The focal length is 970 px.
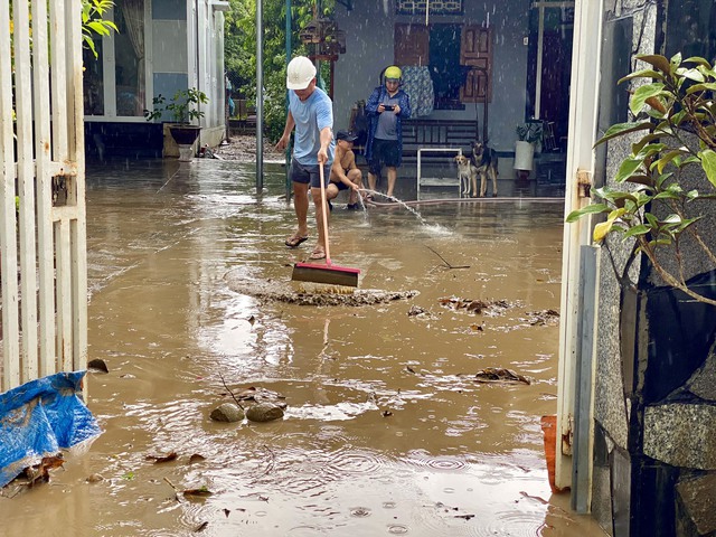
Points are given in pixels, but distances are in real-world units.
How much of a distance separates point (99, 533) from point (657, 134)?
242 cm

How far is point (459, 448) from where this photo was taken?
4523 mm

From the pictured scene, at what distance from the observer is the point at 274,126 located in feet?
87.2

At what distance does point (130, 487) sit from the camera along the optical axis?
13.1 feet

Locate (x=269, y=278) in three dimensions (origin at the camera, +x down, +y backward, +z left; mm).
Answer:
(83, -8453, 778)

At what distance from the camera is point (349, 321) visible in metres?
6.98

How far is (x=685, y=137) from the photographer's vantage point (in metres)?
3.30

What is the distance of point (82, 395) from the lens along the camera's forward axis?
4.75m

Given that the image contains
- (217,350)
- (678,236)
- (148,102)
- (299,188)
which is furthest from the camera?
(148,102)

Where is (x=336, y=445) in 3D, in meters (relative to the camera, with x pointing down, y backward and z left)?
(0.83, -4.52, 0.10)

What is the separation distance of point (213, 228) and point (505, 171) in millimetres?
8551

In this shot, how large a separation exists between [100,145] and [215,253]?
1400 cm

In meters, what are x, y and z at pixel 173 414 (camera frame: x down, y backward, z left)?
(0.74, -4.92, 0.94)

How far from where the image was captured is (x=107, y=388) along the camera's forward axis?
5.30 meters

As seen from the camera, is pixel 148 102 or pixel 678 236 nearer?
pixel 678 236

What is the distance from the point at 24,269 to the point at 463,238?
23.9ft

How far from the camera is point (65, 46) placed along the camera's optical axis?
14.7ft

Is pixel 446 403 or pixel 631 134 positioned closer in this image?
pixel 631 134

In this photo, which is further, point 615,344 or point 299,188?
point 299,188

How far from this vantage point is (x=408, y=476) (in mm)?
4172

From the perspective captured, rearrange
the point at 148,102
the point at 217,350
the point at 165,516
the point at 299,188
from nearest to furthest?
the point at 165,516 → the point at 217,350 → the point at 299,188 → the point at 148,102

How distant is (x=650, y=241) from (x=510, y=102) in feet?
49.8

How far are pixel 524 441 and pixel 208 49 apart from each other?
24.2 m
